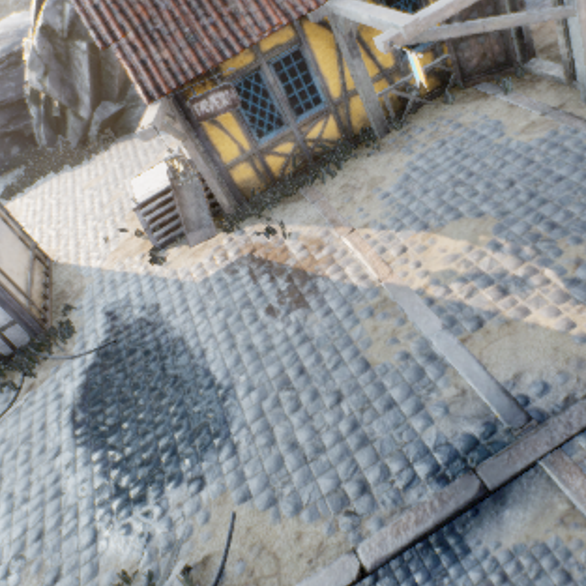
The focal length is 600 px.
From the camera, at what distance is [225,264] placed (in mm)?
10909

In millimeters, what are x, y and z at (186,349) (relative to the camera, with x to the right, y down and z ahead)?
(-1688, 842, 9693)

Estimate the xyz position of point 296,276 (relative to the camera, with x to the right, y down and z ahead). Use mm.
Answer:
(65, -317, 9796)

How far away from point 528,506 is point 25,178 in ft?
58.1

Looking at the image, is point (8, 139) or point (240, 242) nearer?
point (240, 242)

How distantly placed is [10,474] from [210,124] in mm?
6548

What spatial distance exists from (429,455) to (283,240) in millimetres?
5127

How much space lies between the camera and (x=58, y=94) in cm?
1832

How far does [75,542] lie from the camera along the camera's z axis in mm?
7938

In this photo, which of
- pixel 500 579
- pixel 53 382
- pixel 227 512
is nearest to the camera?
pixel 500 579

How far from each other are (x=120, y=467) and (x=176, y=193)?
229 inches

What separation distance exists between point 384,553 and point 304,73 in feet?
26.9

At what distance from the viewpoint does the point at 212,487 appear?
7597mm

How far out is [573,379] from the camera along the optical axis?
6.51 m

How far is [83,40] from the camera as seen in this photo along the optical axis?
17.8 m

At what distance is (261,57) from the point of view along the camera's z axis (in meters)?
10.4

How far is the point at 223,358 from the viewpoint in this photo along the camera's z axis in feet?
30.0

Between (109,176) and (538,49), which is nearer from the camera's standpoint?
(538,49)

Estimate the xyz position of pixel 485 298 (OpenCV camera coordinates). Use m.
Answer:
(2.51, 0.04, 7.79)

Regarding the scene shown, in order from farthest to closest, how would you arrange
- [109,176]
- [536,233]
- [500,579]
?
[109,176]
[536,233]
[500,579]

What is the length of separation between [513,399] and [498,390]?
204 millimetres

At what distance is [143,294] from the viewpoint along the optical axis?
37.3 feet

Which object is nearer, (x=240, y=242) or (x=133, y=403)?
(x=133, y=403)
